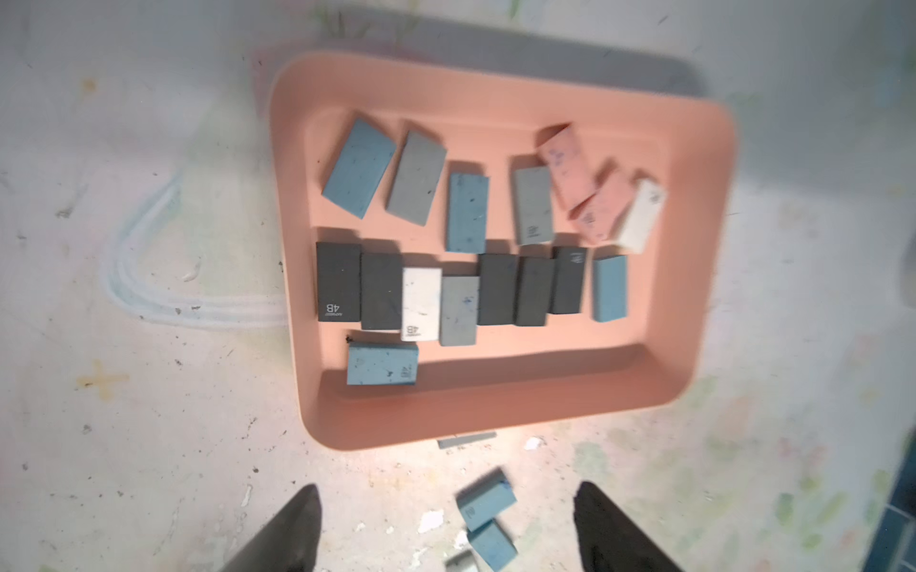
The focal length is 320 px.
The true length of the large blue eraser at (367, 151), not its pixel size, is 4 centimeters.
